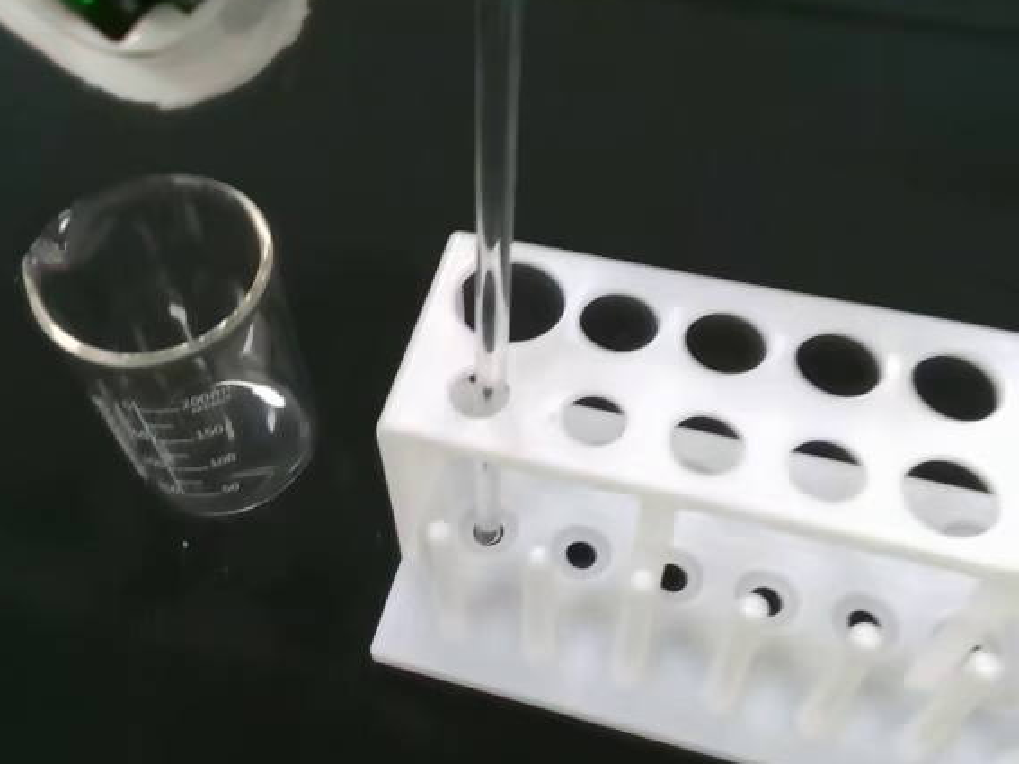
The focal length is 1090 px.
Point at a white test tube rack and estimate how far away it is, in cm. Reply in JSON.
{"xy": [716, 513], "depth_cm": 26.8}
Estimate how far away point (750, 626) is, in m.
0.274
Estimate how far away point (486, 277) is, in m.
0.249
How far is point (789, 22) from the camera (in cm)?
49.2
